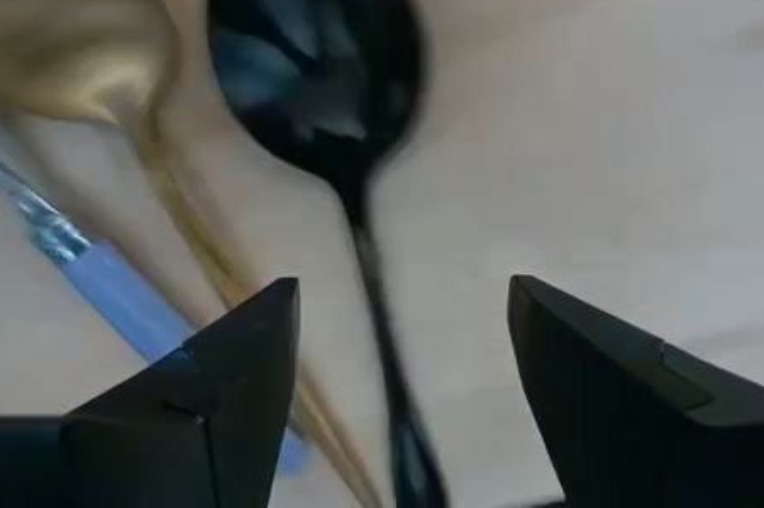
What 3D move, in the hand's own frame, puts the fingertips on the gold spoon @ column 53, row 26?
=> left: 3 inches; up: 2 inches; forward: 0 inches
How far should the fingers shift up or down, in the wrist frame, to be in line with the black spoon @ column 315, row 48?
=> up: 2 inches
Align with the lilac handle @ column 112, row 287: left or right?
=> left
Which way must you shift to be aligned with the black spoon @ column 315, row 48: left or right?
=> left
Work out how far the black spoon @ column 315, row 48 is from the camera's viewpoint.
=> about 4 inches
